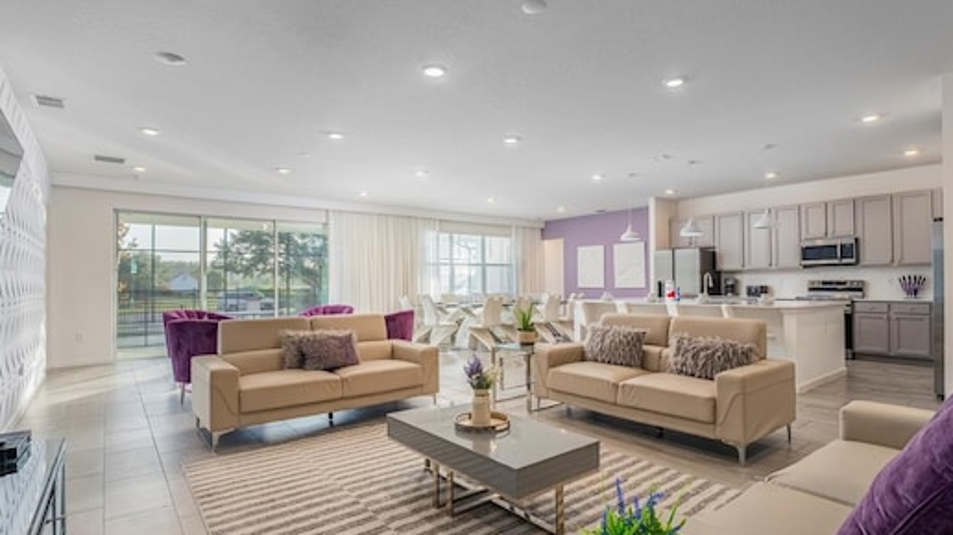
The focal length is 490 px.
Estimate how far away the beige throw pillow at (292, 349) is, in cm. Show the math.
Opposite edges: (294, 330), (292, 369)
True size ≈ 32.7 cm
Size in the image = sqrt((294 - 292)^2 + (369 - 330)^2) = 39 px
Distance = focal length * true size / size in the image = 490 * 32.7 / 39 = 410.8 cm
